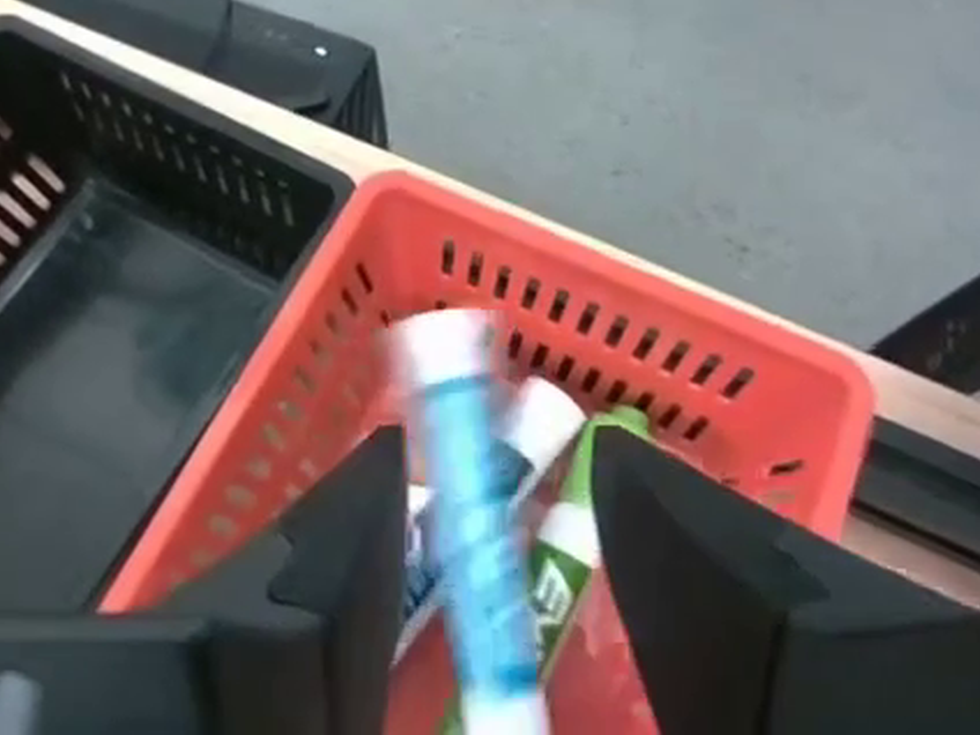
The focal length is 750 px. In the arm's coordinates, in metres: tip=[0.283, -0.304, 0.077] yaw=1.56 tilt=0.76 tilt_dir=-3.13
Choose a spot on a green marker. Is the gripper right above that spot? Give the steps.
Green marker: at (567, 546)
Where the gripper would land: (476, 528)
Offset right in the picture: about 0.018 m
Offset up in the picture: about -0.008 m
Picture right, in the arm's axes = (cos(yaw), sin(yaw)) = (cos(1.56), sin(1.56)) = (0.011, 1.000)
Picture up, in the arm's axes = (-sin(yaw), cos(yaw)) = (-1.000, 0.011)
Move = offset right * picture right + offset up * picture up = 0.018 * (0.011, 1.000) + (-0.008) * (-1.000, 0.011) = (0.008, 0.018) m
New position = tip + move = (0.283, -0.304) + (0.008, 0.018) = (0.291, -0.286) m
Distance to move = sqrt(0.008^2 + 0.018^2) = 0.01970 m
Lined up (within 0.02 m)? 0.01970 < 0.02, so yes
